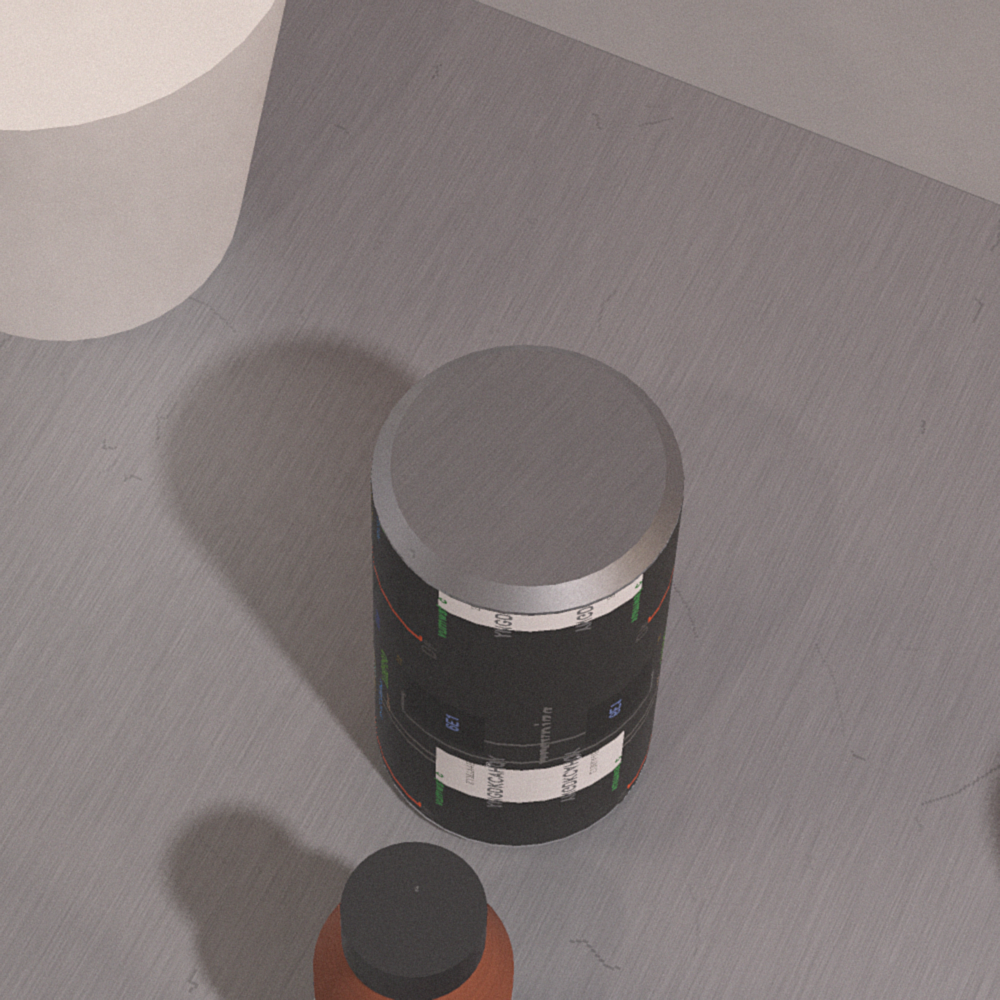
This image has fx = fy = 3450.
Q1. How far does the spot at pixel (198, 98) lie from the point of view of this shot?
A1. 0.791m

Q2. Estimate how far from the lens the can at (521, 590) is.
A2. 0.708m

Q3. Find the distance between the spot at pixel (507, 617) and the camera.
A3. 0.712m

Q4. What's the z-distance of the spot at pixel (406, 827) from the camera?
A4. 0.814m

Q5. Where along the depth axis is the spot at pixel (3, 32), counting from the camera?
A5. 0.787m

